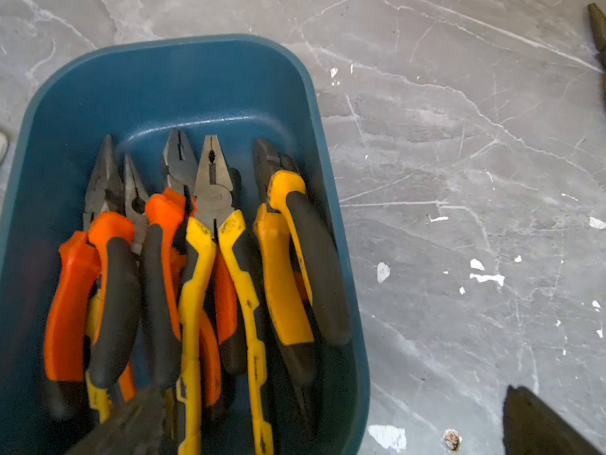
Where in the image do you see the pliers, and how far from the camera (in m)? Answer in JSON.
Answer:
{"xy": [205, 257], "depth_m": 0.202}

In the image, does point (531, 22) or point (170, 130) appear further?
point (531, 22)

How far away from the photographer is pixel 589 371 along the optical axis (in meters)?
0.21

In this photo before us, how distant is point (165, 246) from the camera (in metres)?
0.20

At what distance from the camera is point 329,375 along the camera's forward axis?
190mm

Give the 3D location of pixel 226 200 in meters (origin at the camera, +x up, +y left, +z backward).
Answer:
(0.016, 0.045, -0.214)

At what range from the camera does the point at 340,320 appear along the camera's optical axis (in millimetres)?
149

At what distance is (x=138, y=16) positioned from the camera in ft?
1.05

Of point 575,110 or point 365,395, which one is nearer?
point 365,395

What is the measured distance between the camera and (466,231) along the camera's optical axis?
0.24m

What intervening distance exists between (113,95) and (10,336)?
146mm

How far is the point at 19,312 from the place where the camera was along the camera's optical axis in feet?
0.58

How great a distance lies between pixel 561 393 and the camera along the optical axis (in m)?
0.20

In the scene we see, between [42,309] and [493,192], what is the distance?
0.949 feet

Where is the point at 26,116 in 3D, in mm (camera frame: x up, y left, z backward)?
(58, 153, -203)

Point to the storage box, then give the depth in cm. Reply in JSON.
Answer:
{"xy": [172, 85], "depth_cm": 24.5}

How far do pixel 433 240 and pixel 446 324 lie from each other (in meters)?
0.05

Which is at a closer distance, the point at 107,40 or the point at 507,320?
the point at 507,320

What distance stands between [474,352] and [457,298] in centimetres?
3.2
